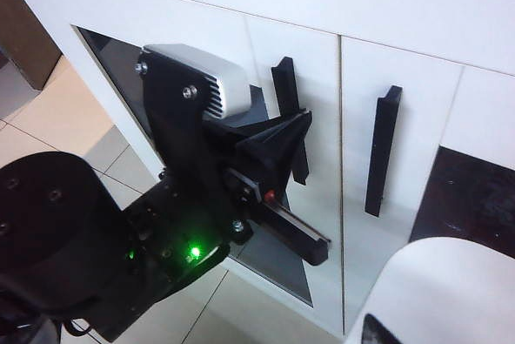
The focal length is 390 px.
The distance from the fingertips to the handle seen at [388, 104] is 18.8 cm.
